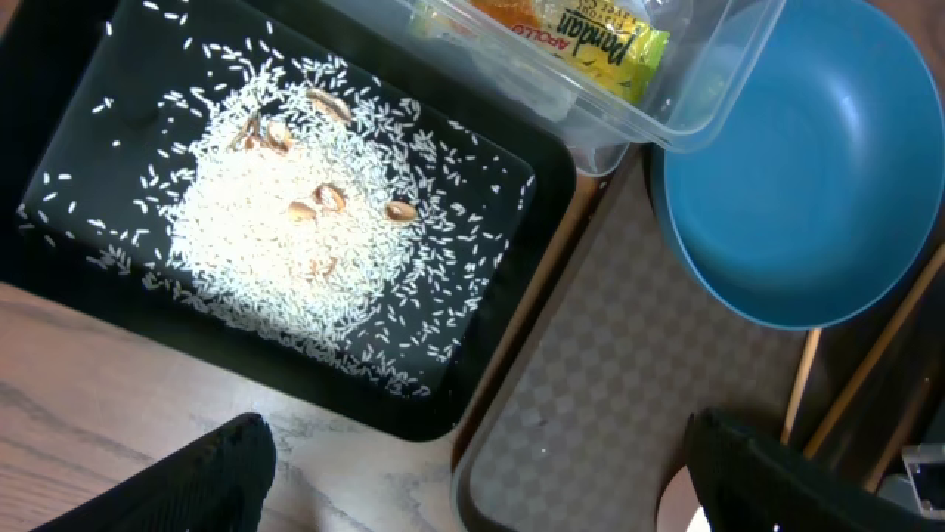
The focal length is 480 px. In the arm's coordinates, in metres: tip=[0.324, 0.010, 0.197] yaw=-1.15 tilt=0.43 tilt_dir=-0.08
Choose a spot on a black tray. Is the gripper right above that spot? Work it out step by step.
Black tray: pixel (56, 28)
Spot straight below the gripper: (401, 295)
Offset right in the image ≈ -0.168 m
Offset up in the image ≈ 0.136 m
Image right, in the arm's axes = (cos(yaw), sin(yaw)) = (cos(-1.15), sin(-1.15)) = (0.408, -0.913)
Image up, in the arm's axes = (-sin(yaw), cos(yaw)) = (0.913, 0.408)
Move = offset right * image right + offset up * image up = -0.168 * (0.408, -0.913) + 0.136 * (0.913, 0.408) = (0.056, 0.209) m
Goal = tip + move = (0.324, 0.010) + (0.056, 0.209) = (0.380, 0.219) m
Length of the move = sqrt(0.056^2 + 0.209^2) = 0.216 m
Lined up (within 0.02 m)? 0.216 >= 0.02, so no
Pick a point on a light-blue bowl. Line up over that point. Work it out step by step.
Light-blue bowl: pixel (799, 206)
Spot straight below the gripper: (401, 295)
Offset right in the image ≈ 0.281 m
Offset up in the image ≈ 0.059 m
Image right, in the arm's axes = (cos(yaw), sin(yaw)) = (cos(-1.15), sin(-1.15)) = (0.408, -0.913)
Image up, in the arm's axes = (-sin(yaw), cos(yaw)) = (0.913, 0.408)
Move = offset right * image right + offset up * image up = 0.281 * (0.408, -0.913) + 0.059 * (0.913, 0.408) = (0.169, -0.232) m
Goal = tip + move = (0.324, 0.010) + (0.169, -0.232) = (0.493, -0.222) m
Length of the move = sqrt(0.169^2 + (-0.232)^2) = 0.287 m
Lined up before moving (within 0.02 m)? 0.287 >= 0.02, so no
